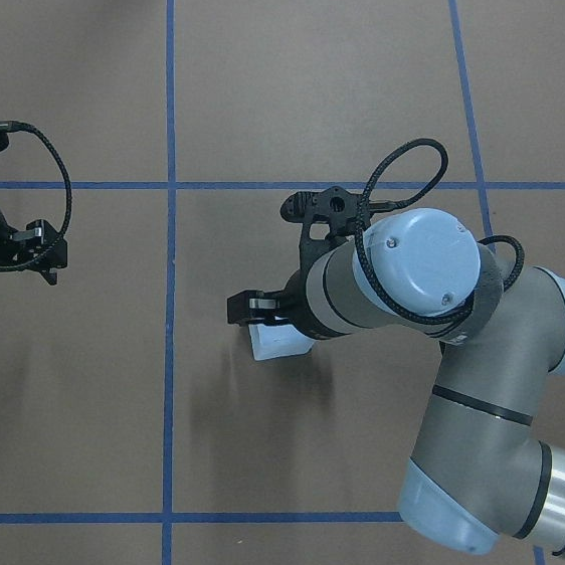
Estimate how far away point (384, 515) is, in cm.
76.1
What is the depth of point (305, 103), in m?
0.943
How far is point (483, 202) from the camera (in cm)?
89.4
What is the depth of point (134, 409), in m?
0.797
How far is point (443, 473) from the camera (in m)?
0.522
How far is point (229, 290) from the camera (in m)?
0.852
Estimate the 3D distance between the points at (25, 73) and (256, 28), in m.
0.327
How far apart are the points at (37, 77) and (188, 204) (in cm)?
27.6
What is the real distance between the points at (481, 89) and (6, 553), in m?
0.826
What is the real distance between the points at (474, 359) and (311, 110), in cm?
50.2
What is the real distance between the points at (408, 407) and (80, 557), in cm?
39.7
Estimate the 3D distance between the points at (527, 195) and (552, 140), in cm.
9.8
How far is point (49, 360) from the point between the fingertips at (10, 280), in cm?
11.6
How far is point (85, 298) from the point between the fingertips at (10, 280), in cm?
11.8
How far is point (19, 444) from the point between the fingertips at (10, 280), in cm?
18.5
